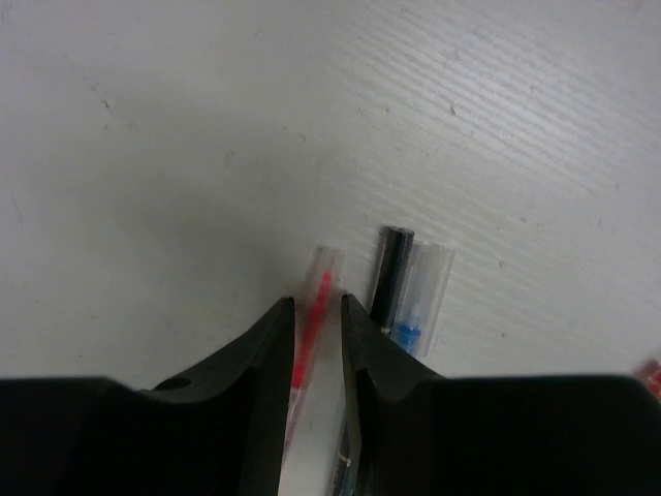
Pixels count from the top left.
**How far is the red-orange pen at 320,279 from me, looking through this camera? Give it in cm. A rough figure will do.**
15 centimeters

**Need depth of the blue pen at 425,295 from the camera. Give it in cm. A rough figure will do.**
15 centimeters

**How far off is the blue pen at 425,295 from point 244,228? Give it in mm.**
68 millimeters

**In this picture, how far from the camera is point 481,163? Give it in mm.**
137 millimeters

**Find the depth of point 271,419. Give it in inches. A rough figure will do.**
4 inches

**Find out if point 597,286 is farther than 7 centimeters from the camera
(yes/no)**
Yes

